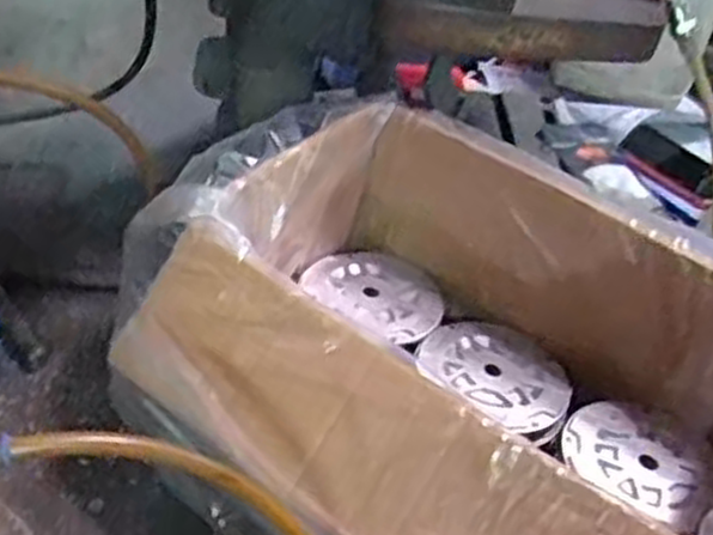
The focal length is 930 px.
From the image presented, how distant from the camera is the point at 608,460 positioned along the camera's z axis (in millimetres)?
772

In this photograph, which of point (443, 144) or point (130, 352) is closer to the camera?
point (130, 352)

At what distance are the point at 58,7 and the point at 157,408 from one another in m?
0.831

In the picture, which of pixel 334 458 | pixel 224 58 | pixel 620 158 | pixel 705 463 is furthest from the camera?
pixel 620 158

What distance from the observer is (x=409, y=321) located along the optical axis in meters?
0.868

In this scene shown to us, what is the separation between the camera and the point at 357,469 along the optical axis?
0.622 m

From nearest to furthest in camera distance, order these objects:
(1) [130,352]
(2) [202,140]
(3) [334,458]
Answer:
(3) [334,458], (1) [130,352], (2) [202,140]

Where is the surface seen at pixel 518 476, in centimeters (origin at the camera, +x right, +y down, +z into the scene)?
(9.9, 12.9, 58.2)

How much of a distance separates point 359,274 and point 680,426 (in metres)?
0.317

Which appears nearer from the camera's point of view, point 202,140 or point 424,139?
point 424,139

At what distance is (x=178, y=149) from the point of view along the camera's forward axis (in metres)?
1.294

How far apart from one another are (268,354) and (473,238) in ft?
0.995

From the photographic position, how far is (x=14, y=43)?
1.334 meters

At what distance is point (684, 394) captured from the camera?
31.53 inches

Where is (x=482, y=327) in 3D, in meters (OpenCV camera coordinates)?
(0.117, 0.056, 0.878)

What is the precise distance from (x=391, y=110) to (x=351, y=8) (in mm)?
158

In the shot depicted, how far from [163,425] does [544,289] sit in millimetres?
368

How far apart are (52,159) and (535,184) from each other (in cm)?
61.2

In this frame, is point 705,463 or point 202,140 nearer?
point 705,463

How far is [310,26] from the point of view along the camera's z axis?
100.6cm

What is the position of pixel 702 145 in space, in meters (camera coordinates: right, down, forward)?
(0.431, -0.152, 1.194)

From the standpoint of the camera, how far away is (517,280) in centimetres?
87.5

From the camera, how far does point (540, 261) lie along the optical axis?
848mm
